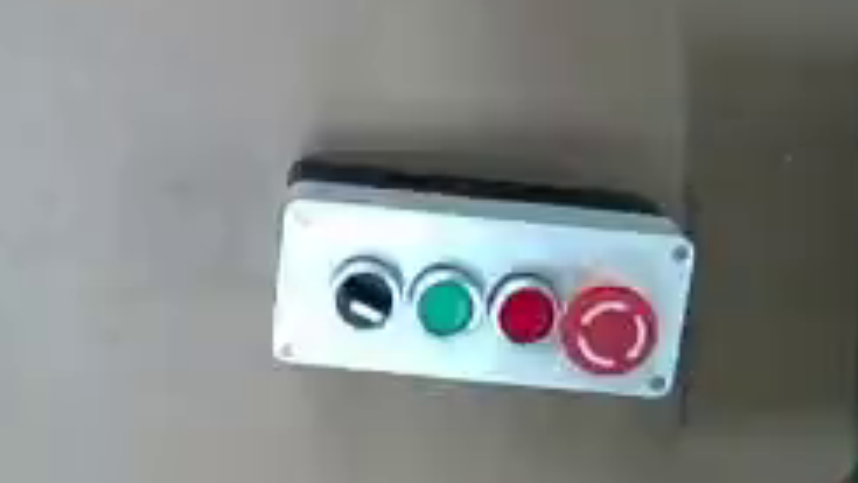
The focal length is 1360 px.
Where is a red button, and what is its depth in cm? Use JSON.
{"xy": [607, 334], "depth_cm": 54.9}
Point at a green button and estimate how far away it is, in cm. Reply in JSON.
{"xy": [446, 302], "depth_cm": 55.5}
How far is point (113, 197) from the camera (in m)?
0.625
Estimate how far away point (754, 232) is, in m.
0.629
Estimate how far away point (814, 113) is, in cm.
61.7
